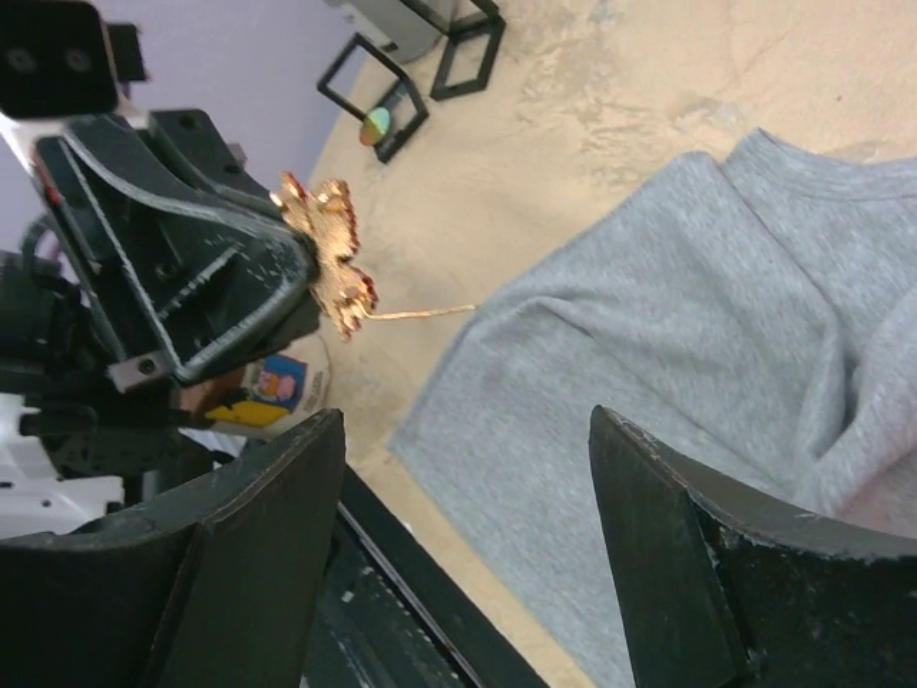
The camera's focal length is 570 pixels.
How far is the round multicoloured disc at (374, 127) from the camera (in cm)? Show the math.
True span ≈ 4.2 cm
Edges: (360, 141), (389, 113)
Apparent span = √((389 − 360)² + (141 − 113)²) = 40 px
Distance = focal length × true span ÷ apparent span = 570 × 4.2 ÷ 40 = 59.9 cm
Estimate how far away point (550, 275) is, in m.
0.393
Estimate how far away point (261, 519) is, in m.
0.090
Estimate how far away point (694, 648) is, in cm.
7.9
